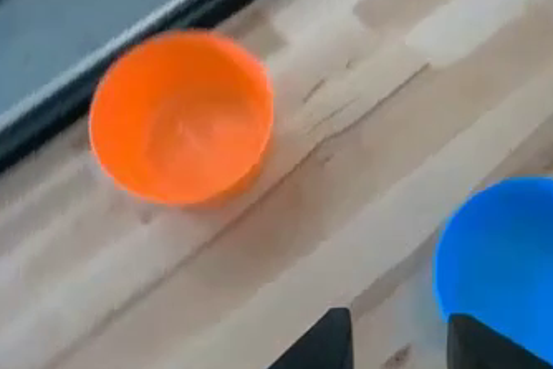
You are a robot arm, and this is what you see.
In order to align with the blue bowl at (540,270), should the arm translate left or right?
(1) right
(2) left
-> (1) right
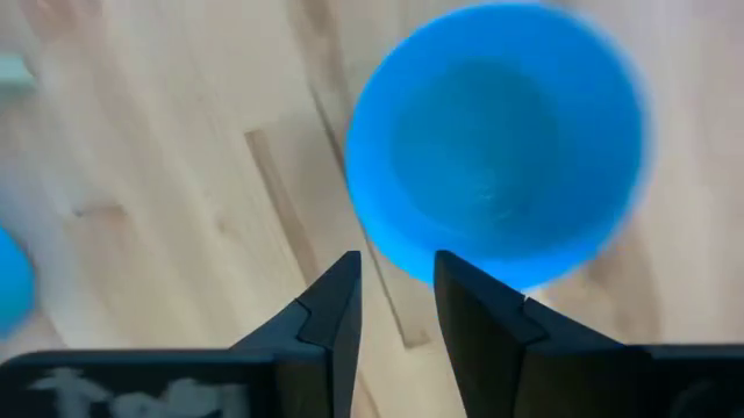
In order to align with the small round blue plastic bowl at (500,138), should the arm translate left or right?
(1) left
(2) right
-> (2) right
